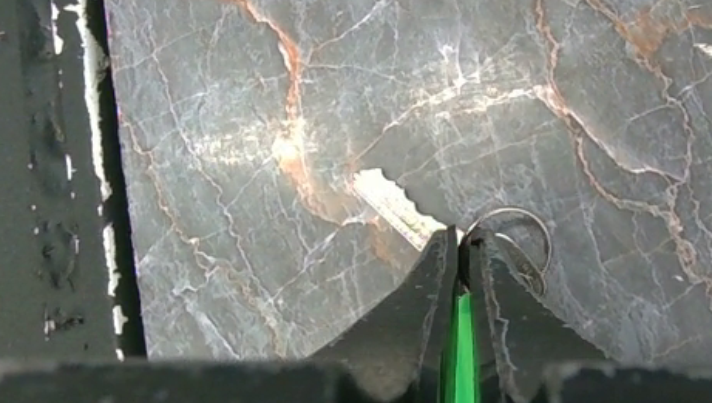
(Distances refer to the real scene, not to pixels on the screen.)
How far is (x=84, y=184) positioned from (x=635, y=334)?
142 millimetres

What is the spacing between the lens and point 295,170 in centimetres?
17.1

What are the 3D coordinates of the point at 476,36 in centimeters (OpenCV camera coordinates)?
(3.0, -4.1, 16.1)

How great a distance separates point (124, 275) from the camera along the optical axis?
0.181m

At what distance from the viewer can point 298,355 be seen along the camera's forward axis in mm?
166

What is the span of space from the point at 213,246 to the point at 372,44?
6.4cm

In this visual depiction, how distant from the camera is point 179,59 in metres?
0.181

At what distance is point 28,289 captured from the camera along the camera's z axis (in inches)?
7.32

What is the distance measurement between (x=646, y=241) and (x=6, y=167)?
0.163 meters

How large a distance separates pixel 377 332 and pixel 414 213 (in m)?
0.073

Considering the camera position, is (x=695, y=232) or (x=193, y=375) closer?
(x=193, y=375)

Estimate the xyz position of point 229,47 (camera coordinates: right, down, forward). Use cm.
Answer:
(-3.2, -4.0, 17.8)

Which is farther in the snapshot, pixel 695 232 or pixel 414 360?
pixel 695 232

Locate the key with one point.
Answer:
[461, 388]

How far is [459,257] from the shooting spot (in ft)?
0.492

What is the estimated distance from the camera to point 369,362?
8.1 centimetres

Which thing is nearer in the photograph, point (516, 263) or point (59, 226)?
point (516, 263)

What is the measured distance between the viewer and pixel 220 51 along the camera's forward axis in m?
0.179
